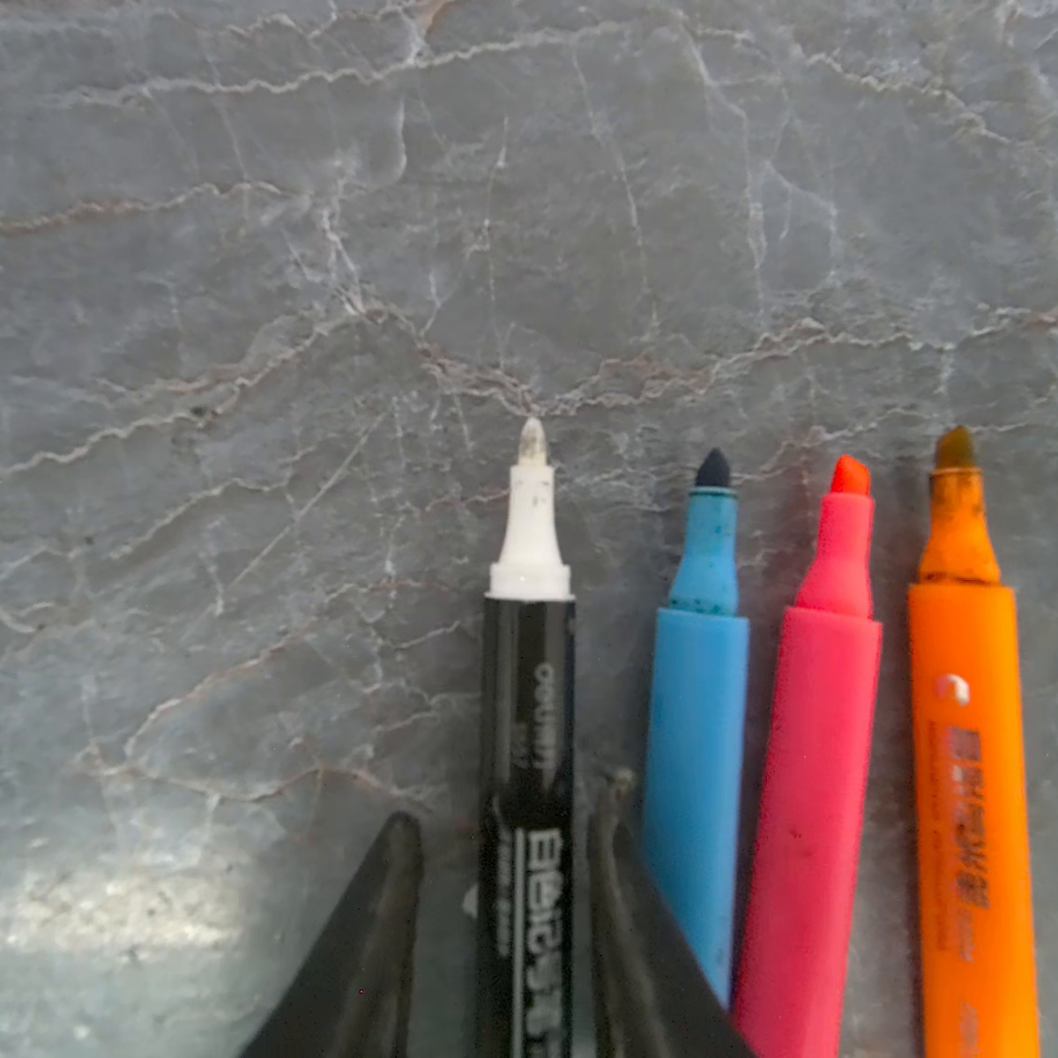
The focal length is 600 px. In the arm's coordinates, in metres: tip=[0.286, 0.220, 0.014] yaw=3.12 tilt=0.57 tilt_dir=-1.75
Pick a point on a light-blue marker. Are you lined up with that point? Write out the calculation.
Light-blue marker: at (699, 715)
Spot straight below the gripper: (495, 854)
Offset right in the picture: about 0.030 m
Offset up in the picture: about 0.022 m
Picture right, in the arm's axes = (cos(yaw), sin(yaw)) = (cos(3.12), sin(3.12)) = (-1.000, 0.022)
Picture up, in the arm's axes = (-sin(yaw), cos(yaw)) = (-0.022, -1.000)
Move = offset right * picture right + offset up * picture up = 0.030 * (-1.000, 0.022) + 0.022 * (-0.022, -1.000) = (-0.030, -0.021) m
New position = tip + move = (0.286, 0.220) + (-0.030, -0.021) = (0.256, 0.199) m
Distance to move = sqrt((-0.030)^2 + (-0.021)^2) = 0.037 m
Lined up (within 0.02 m)? 0.037 >= 0.02, so no
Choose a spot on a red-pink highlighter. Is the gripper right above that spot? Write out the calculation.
Red-pink highlighter: at (824, 733)
Spot straight below the gripper: (495, 854)
Offset right in the picture: about 0.051 m
Offset up in the picture: about 0.018 m
Picture right, in the arm's axes = (cos(yaw), sin(yaw)) = (cos(3.12), sin(3.12)) = (-1.000, 0.022)
Picture up, in the arm's axes = (-sin(yaw), cos(yaw)) = (-0.022, -1.000)
Move = offset right * picture right + offset up * picture up = 0.051 * (-1.000, 0.022) + 0.018 * (-0.022, -1.000) = (-0.051, -0.017) m
New position = tip + move = (0.286, 0.220) + (-0.051, -0.017) = (0.235, 0.203) m
Distance to move = sqrt((-0.051)^2 + (-0.017)^2) = 0.054 m
Lined up (within 0.02 m)? 0.054 >= 0.02, so no
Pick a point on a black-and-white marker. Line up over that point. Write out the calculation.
Black-and-white marker: at (529, 715)
Spot straight below the gripper: (495, 854)
Offset right in the picture: about 0.004 m
Offset up in the picture: about 0.022 m
Picture right, in the arm's axes = (cos(yaw), sin(yaw)) = (cos(3.12), sin(3.12)) = (-1.000, 0.022)
Picture up, in the arm's axes = (-sin(yaw), cos(yaw)) = (-0.022, -1.000)
Move = offset right * picture right + offset up * picture up = 0.004 * (-1.000, 0.022) + 0.022 * (-0.022, -1.000) = (-0.004, -0.022) m
New position = tip + move = (0.286, 0.220) + (-0.004, -0.022) = (0.282, 0.198) m
Distance to move = sqrt((-0.004)^2 + (-0.022)^2) = 0.022 m
Lined up to begin with (within 0.02 m)? 0.022 >= 0.02, so no
